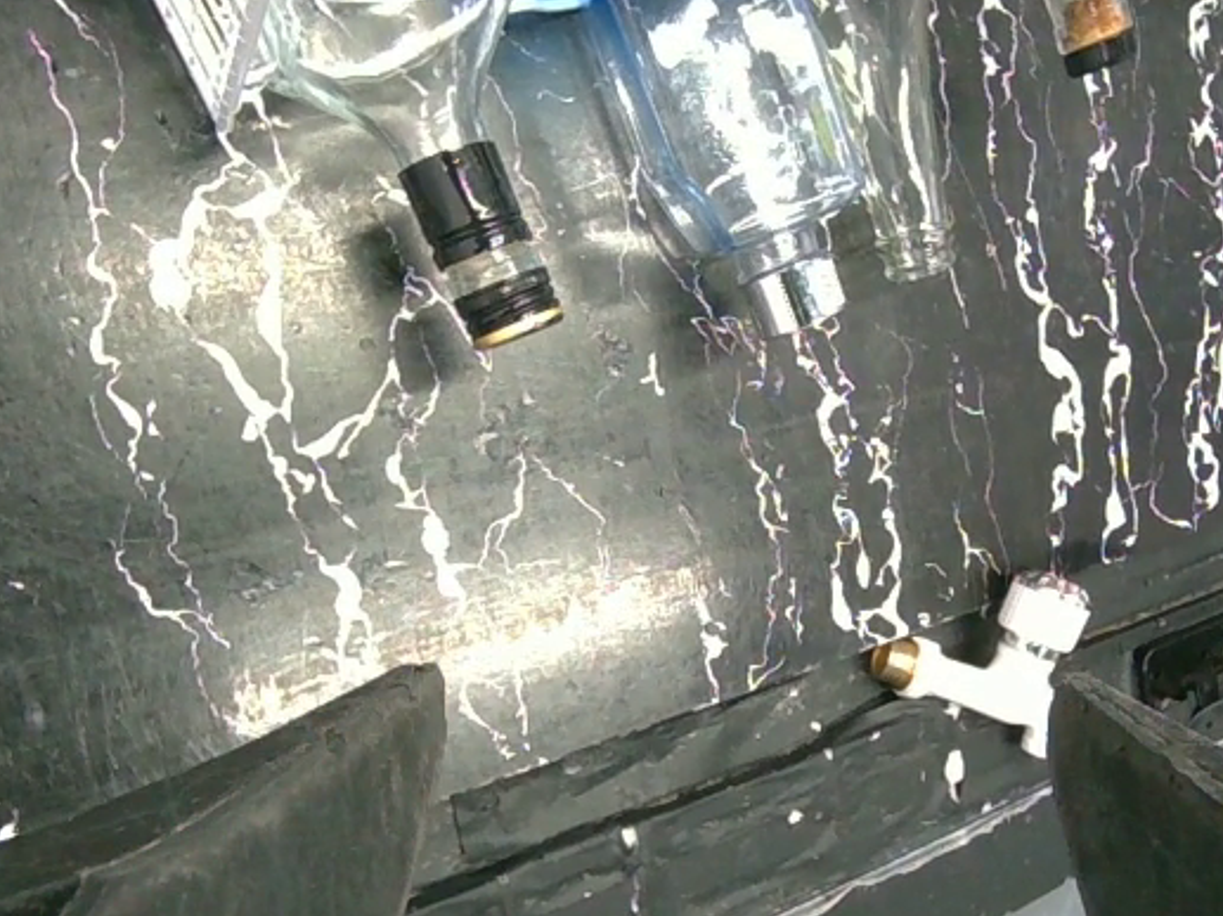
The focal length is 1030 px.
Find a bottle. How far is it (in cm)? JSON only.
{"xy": [710, 57], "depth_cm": 31.0}
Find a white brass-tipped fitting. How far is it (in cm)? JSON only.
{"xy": [1001, 687], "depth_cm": 48.1}
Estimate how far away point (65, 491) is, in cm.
29.2
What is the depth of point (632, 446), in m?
0.38
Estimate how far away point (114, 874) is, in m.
0.07
